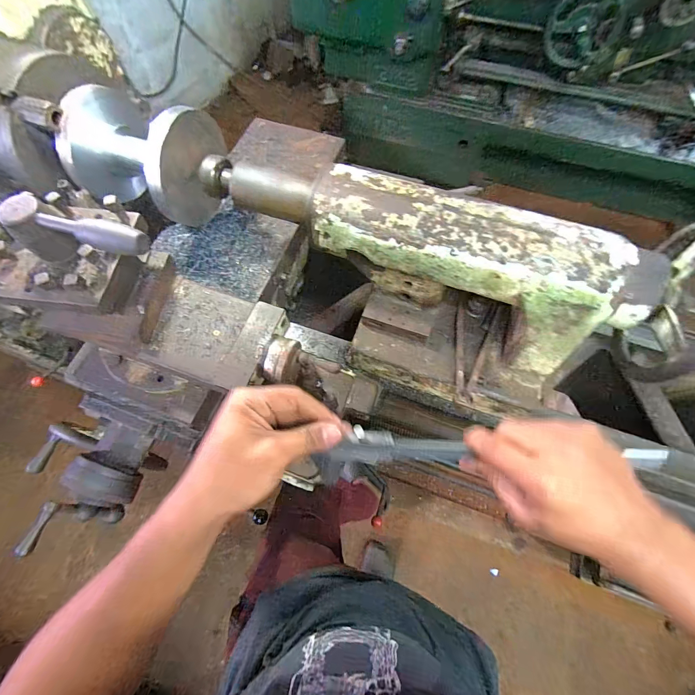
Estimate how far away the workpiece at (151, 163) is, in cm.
55.6
